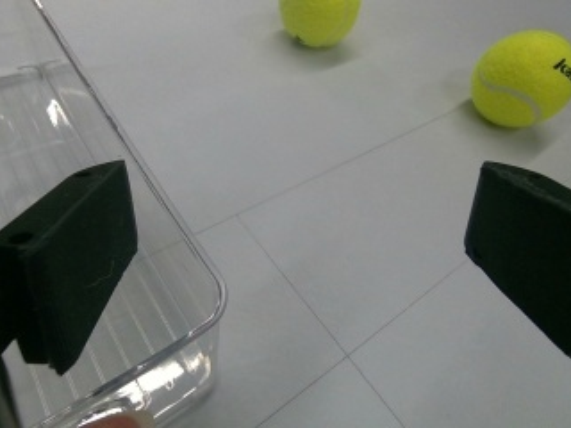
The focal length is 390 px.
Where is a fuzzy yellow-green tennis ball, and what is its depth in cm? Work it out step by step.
Pixel: (527, 72)
Edge pixels: (508, 36), (542, 120)
Span in the image = sqrt((542 - 508)^2 + (120 - 36)^2) = 91 px
Real span ≈ 6.3 cm
Distance from the camera = focal length * real span / span in the image = 390 * 6.3 / 91 = 27.0 cm
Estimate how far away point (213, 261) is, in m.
0.194
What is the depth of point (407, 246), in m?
0.214
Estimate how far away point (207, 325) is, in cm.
16.2
